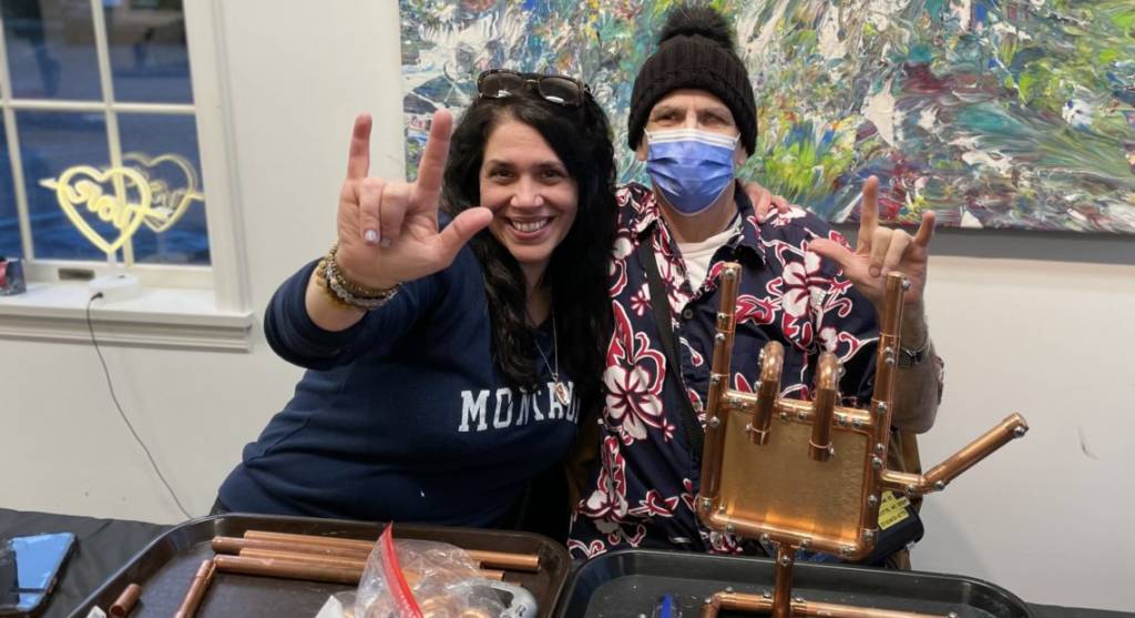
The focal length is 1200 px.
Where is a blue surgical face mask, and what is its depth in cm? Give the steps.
Position in the image: (691, 166)
Edges: (647, 151), (732, 181)
Span in pixels = √((732 - 647)² + (181 - 151)²) = 90 px
True span ≈ 11.4 cm
Depth = focal length × true span / span in pixels = 1200 × 11.4 / 90 = 152.0 cm
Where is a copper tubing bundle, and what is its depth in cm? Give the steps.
Position in the image: (359, 549)
Edges: (214, 539), (538, 563)
Span in pixels = √((538 - 214)² + (563 - 539)²) = 325 px
True span ≈ 33.9 cm
Depth = focal length × true span / span in pixels = 1200 × 33.9 / 325 = 125.2 cm
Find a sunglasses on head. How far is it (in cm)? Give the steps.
Position in the image: (531, 82)
Edges: (477, 81), (590, 92)
Span in pixels = √((590 - 477)² + (92 - 81)²) = 114 px
True span ≈ 14.2 cm
Depth = focal length × true span / span in pixels = 1200 × 14.2 / 114 = 149.5 cm
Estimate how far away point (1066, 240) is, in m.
1.993
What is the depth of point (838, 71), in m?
1.975
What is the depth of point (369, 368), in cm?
143.1
